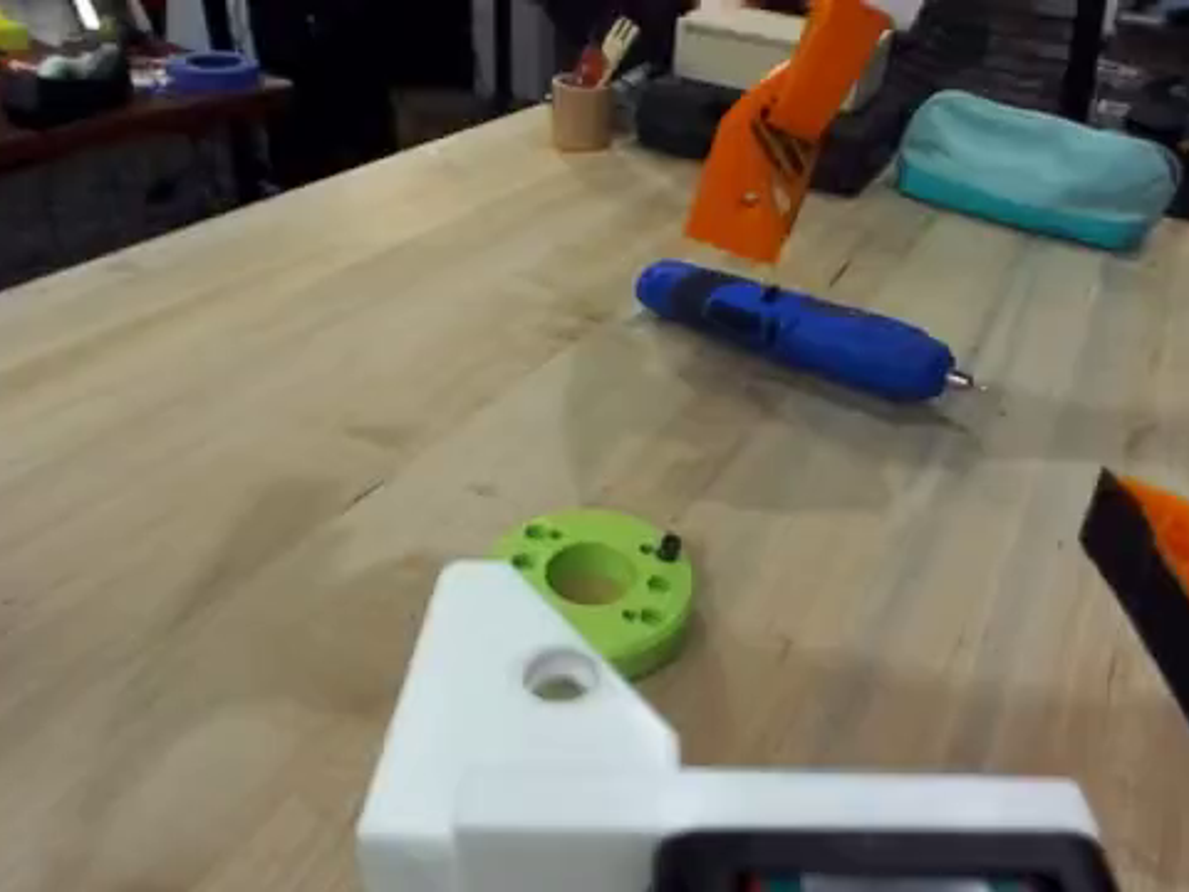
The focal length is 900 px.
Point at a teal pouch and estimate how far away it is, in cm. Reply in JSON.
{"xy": [1058, 177], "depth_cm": 77.5}
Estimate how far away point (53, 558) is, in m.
0.377
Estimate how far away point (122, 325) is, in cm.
53.4
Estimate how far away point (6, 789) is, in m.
0.293
